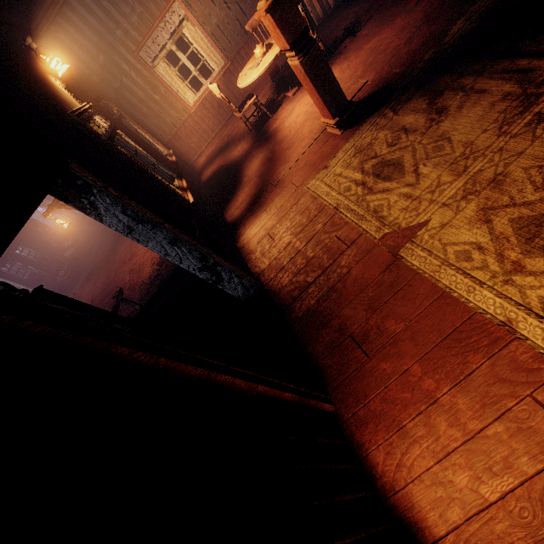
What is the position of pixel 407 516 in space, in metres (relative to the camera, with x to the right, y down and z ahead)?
(0.80, 1.44, 1.60)

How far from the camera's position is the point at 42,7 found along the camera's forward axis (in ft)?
17.5

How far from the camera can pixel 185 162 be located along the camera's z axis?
7582mm

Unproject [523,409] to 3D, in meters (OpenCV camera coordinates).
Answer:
(1.39, 0.76, 1.50)

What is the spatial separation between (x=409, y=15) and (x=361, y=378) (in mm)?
5246

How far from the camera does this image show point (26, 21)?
5.16 m

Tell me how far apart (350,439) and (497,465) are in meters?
0.84

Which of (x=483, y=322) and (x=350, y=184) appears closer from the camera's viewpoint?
(x=483, y=322)

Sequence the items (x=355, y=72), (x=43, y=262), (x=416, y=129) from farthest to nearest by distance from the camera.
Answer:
(x=43, y=262) > (x=355, y=72) > (x=416, y=129)

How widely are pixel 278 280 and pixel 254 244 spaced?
2.96 ft

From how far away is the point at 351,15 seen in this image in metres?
5.45

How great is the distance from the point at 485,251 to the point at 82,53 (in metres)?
8.39

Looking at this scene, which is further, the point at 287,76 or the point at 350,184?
the point at 287,76

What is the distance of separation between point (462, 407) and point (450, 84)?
3142 mm

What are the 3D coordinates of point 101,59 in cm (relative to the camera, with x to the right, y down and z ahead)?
(-385, -481, 614)

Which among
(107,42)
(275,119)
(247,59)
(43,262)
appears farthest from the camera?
(43,262)

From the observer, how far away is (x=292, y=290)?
9.97 ft

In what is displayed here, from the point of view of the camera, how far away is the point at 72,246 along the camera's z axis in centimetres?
2047

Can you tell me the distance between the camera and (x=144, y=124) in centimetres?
709

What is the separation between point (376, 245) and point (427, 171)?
845 mm

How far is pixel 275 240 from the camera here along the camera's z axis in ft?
12.0

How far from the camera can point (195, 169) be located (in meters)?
7.53

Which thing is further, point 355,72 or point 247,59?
point 247,59
